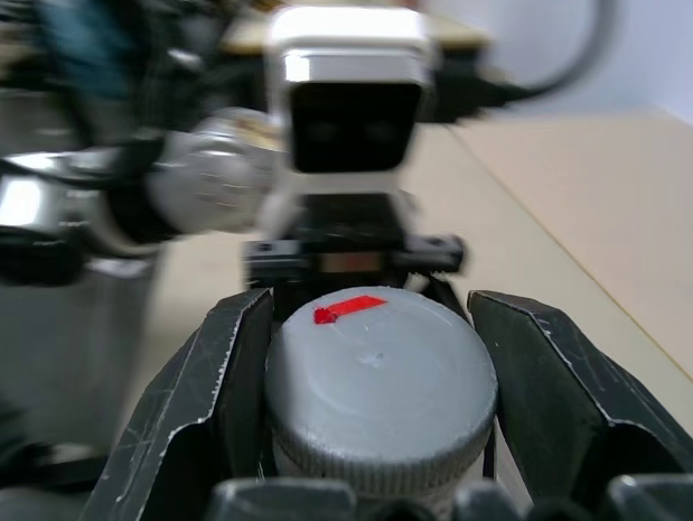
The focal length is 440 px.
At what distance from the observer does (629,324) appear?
0.364 metres

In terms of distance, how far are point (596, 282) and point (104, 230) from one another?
40.1cm

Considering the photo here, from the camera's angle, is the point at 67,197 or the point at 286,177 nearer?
the point at 286,177

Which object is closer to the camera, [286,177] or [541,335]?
[541,335]

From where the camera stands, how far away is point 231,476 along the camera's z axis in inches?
2.56

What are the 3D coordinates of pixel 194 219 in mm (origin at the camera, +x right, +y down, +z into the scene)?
(-87, -24, 252)

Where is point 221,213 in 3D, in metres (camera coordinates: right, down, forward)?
(-0.070, -0.026, 0.246)

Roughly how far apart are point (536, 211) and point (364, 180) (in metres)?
0.406

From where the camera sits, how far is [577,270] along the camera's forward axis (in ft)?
1.373

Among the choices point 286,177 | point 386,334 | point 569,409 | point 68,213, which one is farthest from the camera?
point 68,213

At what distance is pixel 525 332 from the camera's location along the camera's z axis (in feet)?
0.258

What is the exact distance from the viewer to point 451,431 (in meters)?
0.076

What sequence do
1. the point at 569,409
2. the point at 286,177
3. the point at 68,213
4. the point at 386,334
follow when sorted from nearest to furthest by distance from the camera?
the point at 569,409, the point at 386,334, the point at 286,177, the point at 68,213

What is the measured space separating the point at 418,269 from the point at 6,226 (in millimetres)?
238

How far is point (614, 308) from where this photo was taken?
37.8 centimetres

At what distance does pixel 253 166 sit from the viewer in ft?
0.758

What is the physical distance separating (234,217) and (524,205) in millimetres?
380

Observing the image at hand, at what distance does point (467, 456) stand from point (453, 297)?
0.266ft

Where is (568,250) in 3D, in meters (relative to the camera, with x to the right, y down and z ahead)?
(0.221, -0.010, 0.444)

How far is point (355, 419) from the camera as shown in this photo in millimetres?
76

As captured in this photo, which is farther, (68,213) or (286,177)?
(68,213)

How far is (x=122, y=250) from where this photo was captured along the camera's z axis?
0.275 metres

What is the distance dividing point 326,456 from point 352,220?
0.092 metres
